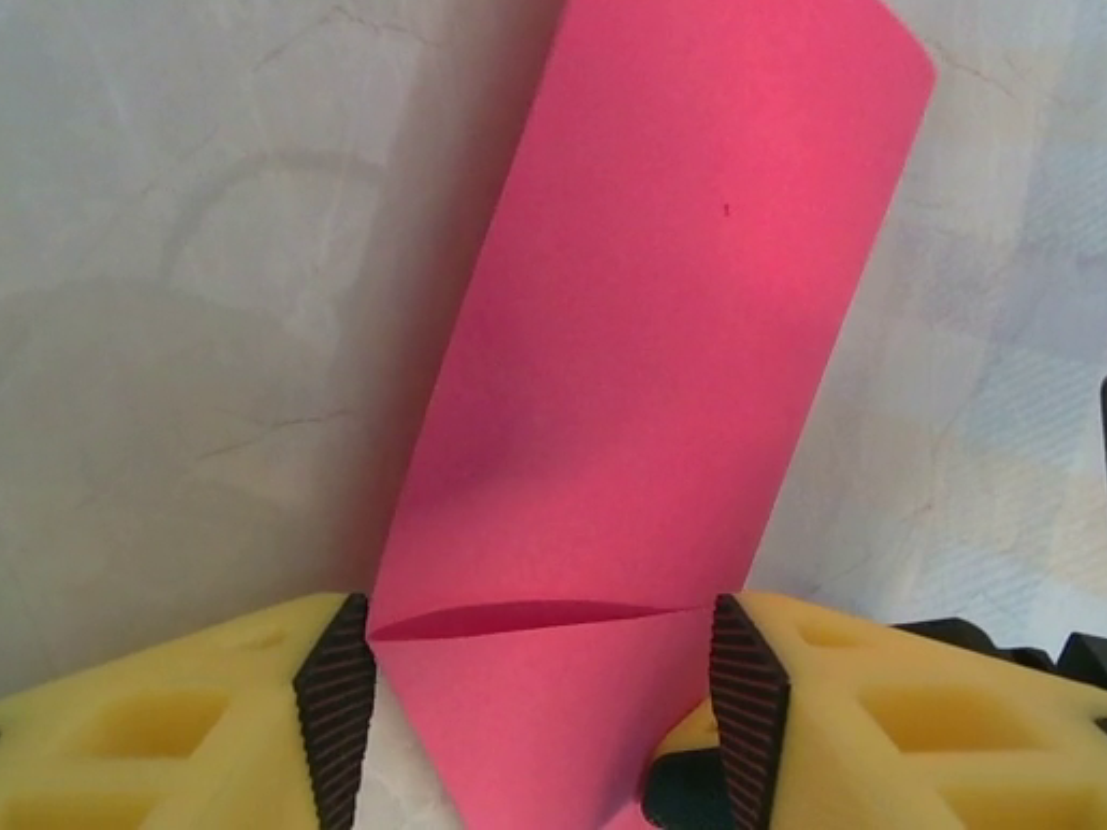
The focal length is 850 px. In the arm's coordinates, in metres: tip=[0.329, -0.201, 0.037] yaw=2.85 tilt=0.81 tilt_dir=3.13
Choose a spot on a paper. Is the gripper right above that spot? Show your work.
Paper: pixel (734, 93)
Going straight down, the gripper lands at: (449, 582)
Offset right in the picture ≈ 0.043 m
Offset up in the picture ≈ 0.058 m
Picture right, in the arm's axes = (cos(yaw), sin(yaw)) = (cos(2.85), sin(2.85)) = (-0.958, 0.287)
Picture up, in the arm's axes = (-sin(yaw), cos(yaw)) = (-0.287, -0.958)
Move = offset right * picture right + offset up * picture up = 0.043 * (-0.958, 0.287) + 0.058 * (-0.287, -0.958) = (-0.058, -0.043) m
Target = tip + move = (0.329, -0.201) + (-0.058, -0.043) = (0.271, -0.244) m
Length of the move = sqrt((-0.058)^2 + (-0.043)^2) = 0.072 m
Lined up (within 0.02 m)? 0.072 >= 0.02, so no
